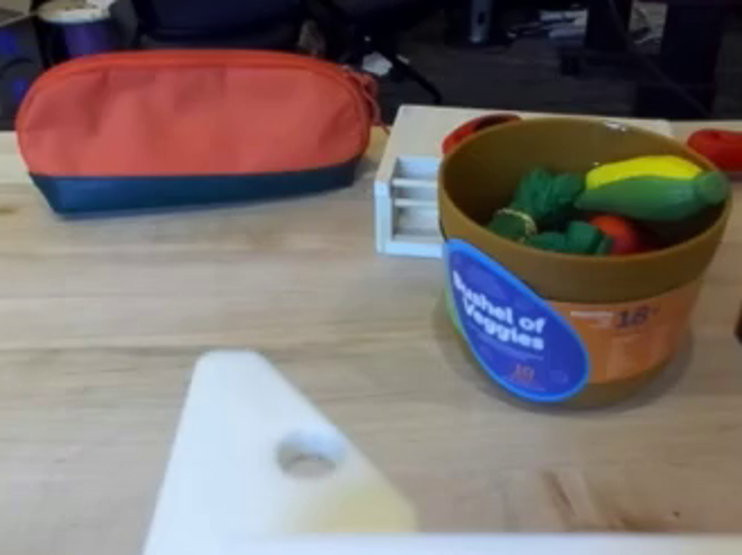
Which is farther away in this picture, the yellow bucket or the red pouch? red pouch
How wide is the red pouch, for grasping purposes (inches)? Number only. 4.1
Give me a length estimate for the red pouch. Answer in inches. Number only. 9.6
Calculate the distance from the yellow bucket at pixel (x=573, y=316) to the red pouch at pixel (x=199, y=122). Answer in inches. Number only. 11.9
